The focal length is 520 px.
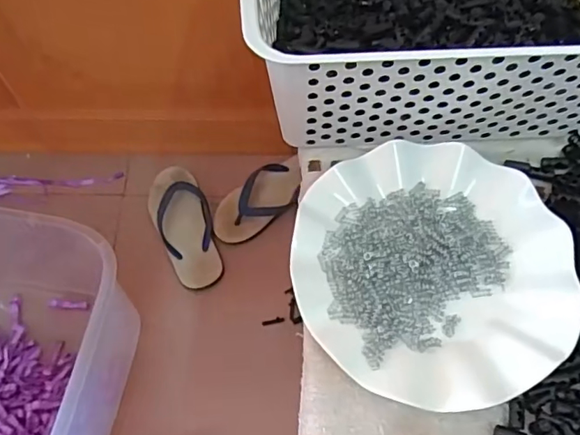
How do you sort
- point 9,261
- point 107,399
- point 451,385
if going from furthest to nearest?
point 9,261 → point 107,399 → point 451,385

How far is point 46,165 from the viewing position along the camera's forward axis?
3.301 feet

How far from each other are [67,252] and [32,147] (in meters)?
0.24

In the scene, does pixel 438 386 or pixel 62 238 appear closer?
pixel 438 386

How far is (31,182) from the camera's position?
3.183ft

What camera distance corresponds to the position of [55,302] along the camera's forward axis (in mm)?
856

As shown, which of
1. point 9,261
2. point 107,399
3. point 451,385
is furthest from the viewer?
point 9,261

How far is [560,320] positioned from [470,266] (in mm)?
64

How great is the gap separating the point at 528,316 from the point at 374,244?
11.0cm

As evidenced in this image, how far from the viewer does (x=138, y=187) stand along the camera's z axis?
0.97 meters

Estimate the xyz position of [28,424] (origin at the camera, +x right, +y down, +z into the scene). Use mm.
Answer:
(-374, 297, 753)

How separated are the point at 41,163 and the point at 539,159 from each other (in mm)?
900

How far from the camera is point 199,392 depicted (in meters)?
0.85

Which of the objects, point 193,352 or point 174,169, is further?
point 174,169

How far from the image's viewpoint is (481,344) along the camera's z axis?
0.34 metres

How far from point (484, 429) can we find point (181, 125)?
725mm

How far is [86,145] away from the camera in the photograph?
95.4 centimetres

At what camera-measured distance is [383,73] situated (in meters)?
0.33

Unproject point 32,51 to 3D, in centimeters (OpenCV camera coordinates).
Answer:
(-37.3, -24.0, 76.3)

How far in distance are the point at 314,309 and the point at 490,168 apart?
0.542 ft

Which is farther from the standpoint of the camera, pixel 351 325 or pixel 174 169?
pixel 174 169

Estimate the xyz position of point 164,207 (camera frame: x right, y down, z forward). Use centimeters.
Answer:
(-21.7, -1.8, 91.0)

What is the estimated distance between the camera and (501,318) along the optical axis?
344 millimetres
